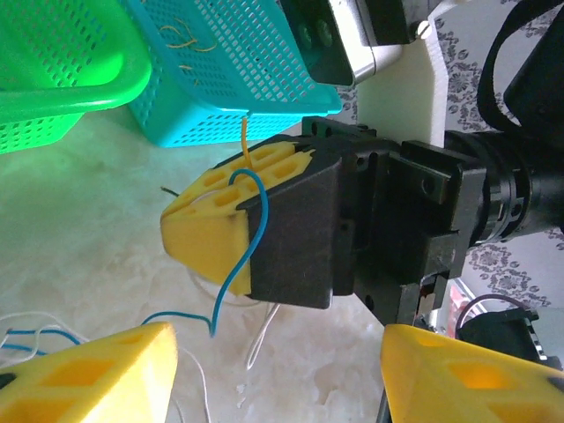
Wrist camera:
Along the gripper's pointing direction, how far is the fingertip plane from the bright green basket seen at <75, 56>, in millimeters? The bright green basket seen at <75, 56>: 224 mm.
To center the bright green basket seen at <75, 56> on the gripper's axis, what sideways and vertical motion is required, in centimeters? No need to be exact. You'd move 16 cm to the left and 7 cm up.
